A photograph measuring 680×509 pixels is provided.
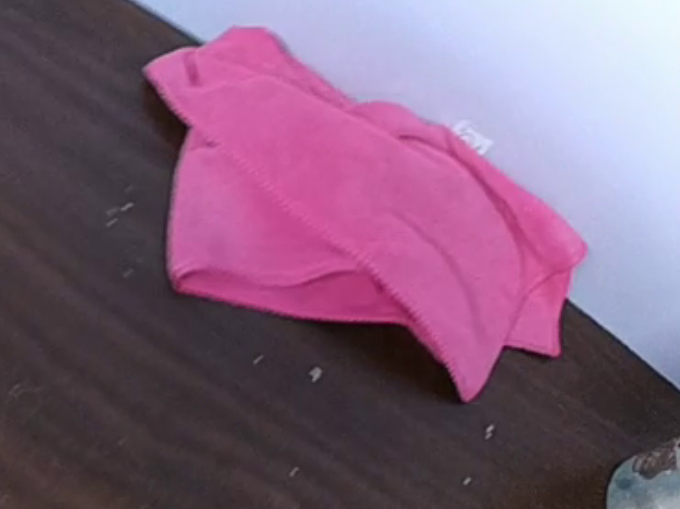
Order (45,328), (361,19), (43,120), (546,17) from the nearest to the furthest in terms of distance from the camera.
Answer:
(45,328), (546,17), (43,120), (361,19)

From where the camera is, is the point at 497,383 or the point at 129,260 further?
the point at 497,383

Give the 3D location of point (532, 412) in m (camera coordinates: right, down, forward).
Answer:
(0.121, 0.098, 0.371)

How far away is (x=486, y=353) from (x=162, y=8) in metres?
0.31

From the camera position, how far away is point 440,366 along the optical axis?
1.178 ft

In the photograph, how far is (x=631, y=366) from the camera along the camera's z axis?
1.410 ft

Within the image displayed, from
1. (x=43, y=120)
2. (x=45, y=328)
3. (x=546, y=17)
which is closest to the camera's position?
(x=45, y=328)

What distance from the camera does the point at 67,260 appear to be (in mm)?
297

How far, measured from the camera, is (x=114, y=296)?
299mm

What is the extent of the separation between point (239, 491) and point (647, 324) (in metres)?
0.31

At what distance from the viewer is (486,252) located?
1.214 feet

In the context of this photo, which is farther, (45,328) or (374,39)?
(374,39)

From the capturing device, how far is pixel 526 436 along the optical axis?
36.1 cm

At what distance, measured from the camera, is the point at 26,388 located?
25.9cm

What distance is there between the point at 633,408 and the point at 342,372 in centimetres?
23.2

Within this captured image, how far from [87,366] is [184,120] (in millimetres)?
166

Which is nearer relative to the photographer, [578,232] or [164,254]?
[164,254]

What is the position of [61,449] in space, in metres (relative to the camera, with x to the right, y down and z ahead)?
(-0.126, 0.088, 0.253)

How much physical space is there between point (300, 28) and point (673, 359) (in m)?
0.36

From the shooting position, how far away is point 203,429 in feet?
0.94

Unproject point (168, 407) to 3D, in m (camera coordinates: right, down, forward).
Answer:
(-0.082, 0.073, 0.284)

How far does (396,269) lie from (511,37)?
5.63 inches

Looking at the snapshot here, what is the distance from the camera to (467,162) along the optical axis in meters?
0.37
